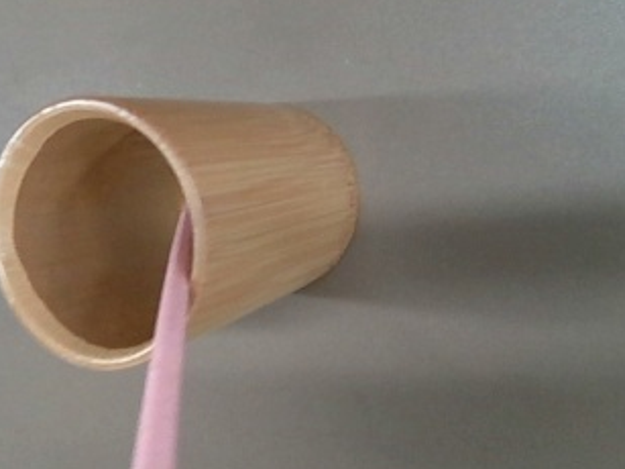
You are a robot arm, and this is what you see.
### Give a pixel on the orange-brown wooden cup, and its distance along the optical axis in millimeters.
(239,202), 236 mm

